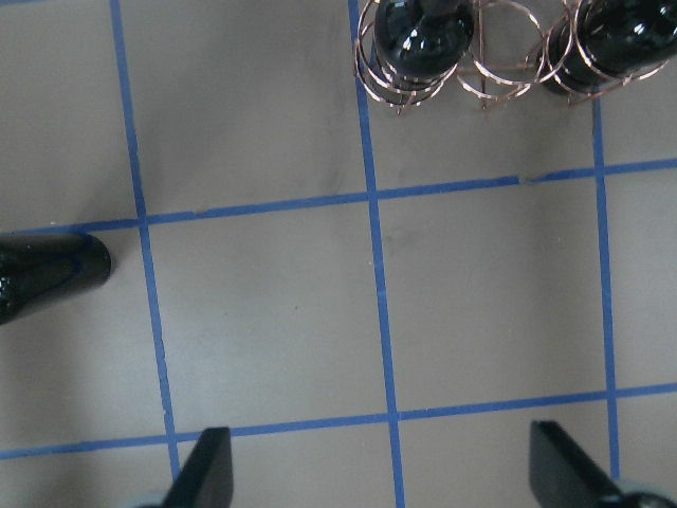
Can you tell me which is farther away, the spot at pixel [537, 285] or the spot at pixel [397, 37]? spot at pixel [537, 285]
Estimate depth: the spot at pixel [41, 382]. Report lengths in cm. 53
Can you tell how far the spot at pixel [14, 363] is from the camera? Report lengths in cm. 53
What's the camera's distance to the spot at pixel [494, 429]? Report lengths in cm. 53
